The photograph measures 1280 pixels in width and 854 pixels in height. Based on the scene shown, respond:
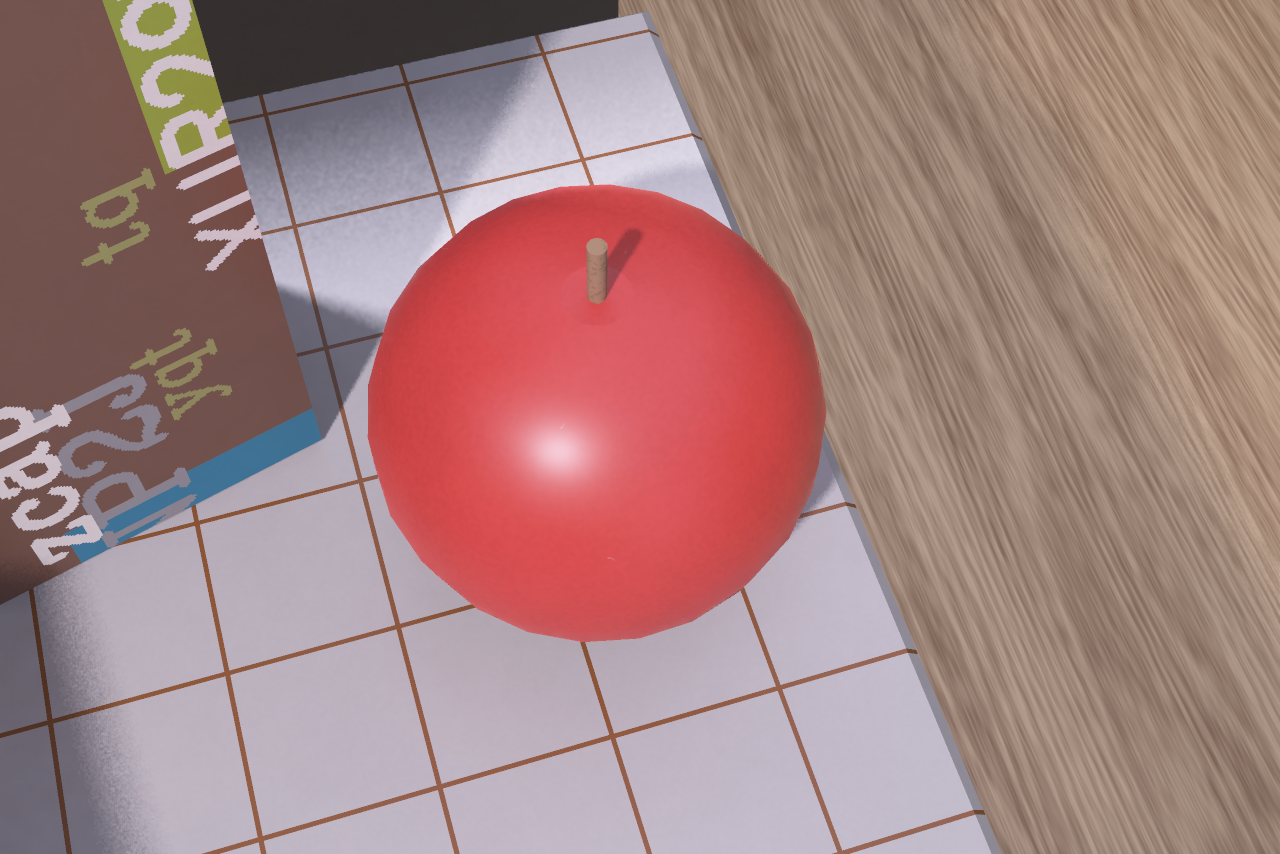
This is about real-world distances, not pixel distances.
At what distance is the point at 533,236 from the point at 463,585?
4.6 cm

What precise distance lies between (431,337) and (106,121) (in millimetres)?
47

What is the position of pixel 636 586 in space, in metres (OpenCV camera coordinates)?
(0.000, 0.020, 0.209)

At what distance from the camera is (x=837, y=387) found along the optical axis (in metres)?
1.287

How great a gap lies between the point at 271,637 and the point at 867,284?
1127 mm

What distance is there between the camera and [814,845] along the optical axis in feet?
0.756

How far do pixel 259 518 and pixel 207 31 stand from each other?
0.456ft

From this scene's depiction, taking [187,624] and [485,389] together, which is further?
[187,624]

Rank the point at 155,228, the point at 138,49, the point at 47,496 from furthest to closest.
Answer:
the point at 47,496, the point at 155,228, the point at 138,49

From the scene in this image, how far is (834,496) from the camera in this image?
0.258 metres

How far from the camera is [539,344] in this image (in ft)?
0.665

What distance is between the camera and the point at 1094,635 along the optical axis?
46.83 inches

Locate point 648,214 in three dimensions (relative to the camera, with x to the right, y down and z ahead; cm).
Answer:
(0.1, -2.8, 21.6)

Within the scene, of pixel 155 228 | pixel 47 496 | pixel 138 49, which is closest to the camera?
pixel 138 49

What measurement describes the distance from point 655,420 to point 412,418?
31mm

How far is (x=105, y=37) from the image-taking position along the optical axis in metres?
0.174

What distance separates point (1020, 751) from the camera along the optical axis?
1145 mm

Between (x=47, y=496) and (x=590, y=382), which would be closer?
(x=590, y=382)

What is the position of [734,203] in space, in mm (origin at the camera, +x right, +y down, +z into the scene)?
(78, -185, 1373)

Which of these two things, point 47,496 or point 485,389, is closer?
point 485,389

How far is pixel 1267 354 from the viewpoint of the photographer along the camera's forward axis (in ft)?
4.302

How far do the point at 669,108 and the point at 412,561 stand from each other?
0.319 ft

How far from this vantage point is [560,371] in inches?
7.93
